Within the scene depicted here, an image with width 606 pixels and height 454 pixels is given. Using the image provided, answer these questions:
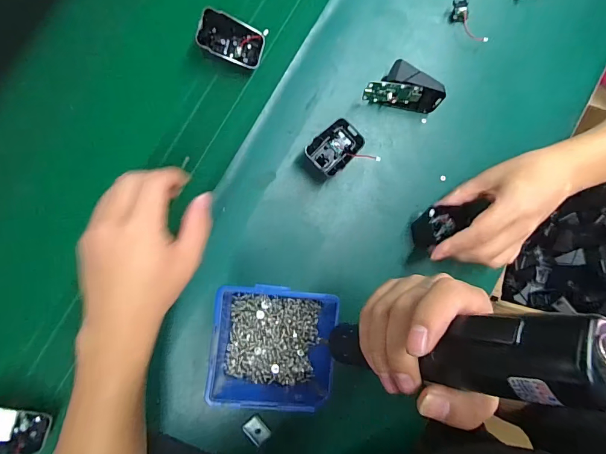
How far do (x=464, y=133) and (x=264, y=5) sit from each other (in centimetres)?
29.1

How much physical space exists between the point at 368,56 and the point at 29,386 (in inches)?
20.52

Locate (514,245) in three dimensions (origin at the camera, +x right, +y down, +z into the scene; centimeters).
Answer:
(21.7, 1.9, 36.2)

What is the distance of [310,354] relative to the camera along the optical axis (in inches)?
14.98

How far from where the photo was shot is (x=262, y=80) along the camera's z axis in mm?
419

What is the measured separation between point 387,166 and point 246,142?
16.8 centimetres

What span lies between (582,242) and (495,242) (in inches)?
26.11

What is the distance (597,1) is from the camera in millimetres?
458

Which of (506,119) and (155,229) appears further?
(506,119)

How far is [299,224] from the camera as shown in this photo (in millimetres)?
411

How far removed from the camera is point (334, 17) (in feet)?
1.37

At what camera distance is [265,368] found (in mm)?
369

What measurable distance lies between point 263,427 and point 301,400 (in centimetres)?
6.1

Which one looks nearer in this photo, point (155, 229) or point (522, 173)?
point (155, 229)

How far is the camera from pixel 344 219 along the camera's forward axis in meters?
0.41

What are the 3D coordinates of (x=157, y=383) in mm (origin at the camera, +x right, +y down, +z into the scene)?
(-154, 165, 372)

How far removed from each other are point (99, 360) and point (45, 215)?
41.6cm

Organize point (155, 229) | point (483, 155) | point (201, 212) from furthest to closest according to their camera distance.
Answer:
point (483, 155) > point (201, 212) > point (155, 229)

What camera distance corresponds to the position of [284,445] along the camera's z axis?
392mm

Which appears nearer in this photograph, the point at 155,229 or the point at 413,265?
the point at 155,229

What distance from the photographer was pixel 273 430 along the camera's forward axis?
39.0 cm

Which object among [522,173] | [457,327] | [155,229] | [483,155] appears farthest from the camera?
[483,155]

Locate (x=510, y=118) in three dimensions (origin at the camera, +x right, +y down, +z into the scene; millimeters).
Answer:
(264, -139, 451)
